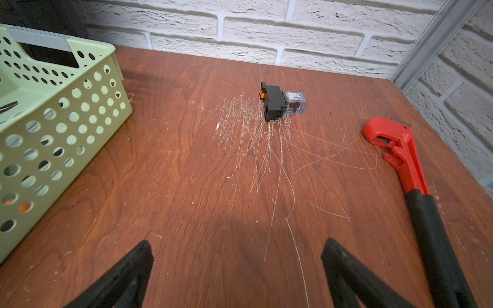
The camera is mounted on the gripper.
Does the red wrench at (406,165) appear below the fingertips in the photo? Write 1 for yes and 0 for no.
0
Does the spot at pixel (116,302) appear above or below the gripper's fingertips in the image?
below
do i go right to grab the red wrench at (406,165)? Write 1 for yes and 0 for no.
1
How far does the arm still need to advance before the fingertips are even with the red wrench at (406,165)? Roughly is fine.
about 12 cm
